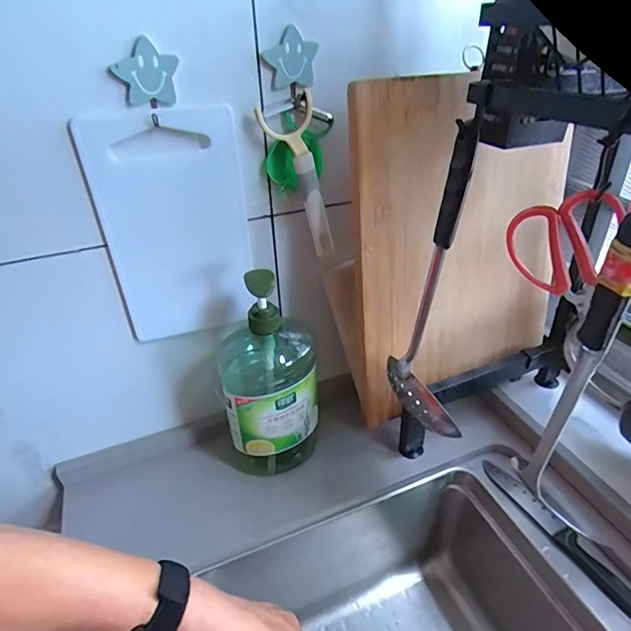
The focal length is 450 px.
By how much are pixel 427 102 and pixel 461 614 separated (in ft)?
2.186

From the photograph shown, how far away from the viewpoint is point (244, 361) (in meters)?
0.575

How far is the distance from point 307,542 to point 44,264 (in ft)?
1.447

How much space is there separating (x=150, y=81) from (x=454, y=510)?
2.188 ft

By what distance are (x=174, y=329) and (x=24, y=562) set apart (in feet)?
0.958

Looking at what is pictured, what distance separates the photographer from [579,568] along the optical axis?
0.500m

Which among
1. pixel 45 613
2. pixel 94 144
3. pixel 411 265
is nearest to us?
pixel 45 613

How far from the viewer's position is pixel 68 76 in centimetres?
39.5

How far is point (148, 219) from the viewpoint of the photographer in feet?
1.571

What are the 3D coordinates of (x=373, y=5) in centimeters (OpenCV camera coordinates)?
(6.2, -33.3, 48.8)

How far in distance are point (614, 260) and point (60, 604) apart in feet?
1.345

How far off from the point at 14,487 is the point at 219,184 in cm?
48.6

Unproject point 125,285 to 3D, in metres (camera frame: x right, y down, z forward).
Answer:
(-0.211, -0.033, 0.504)

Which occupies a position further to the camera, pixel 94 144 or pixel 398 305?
pixel 398 305

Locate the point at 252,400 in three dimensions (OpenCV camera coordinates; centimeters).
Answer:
(-7.2, 9.7, 51.7)

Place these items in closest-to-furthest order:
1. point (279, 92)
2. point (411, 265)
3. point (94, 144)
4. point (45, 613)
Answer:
1. point (45, 613)
2. point (94, 144)
3. point (279, 92)
4. point (411, 265)

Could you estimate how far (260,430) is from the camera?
54.5cm

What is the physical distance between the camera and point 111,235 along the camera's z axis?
18.48 inches

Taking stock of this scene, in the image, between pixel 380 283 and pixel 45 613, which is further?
pixel 380 283

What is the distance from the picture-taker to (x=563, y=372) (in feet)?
2.191

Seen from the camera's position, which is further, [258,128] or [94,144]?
[258,128]

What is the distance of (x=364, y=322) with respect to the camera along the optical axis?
521 millimetres

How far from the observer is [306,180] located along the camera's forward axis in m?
0.485
